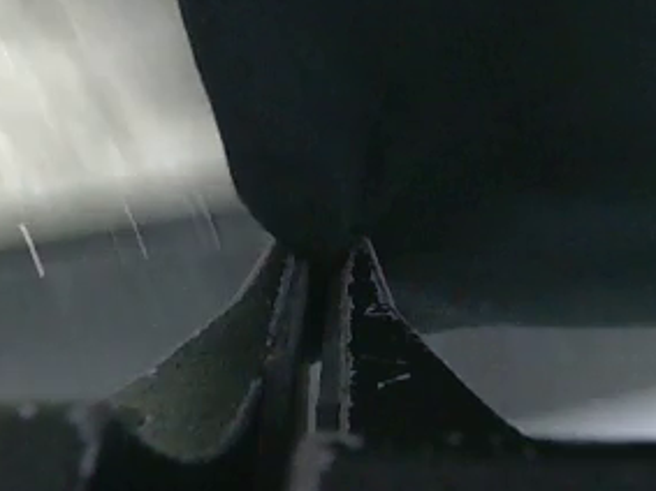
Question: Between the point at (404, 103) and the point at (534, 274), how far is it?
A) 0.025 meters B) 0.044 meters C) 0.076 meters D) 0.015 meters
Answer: B

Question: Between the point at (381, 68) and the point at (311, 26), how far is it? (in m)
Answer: 0.013 meters

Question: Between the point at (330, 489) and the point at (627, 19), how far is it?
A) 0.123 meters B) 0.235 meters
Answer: A

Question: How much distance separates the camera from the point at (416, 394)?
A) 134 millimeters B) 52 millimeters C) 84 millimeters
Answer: C

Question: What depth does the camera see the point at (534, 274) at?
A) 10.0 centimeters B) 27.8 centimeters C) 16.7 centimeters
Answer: C

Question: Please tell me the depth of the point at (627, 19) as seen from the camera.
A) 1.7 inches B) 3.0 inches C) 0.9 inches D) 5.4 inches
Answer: D

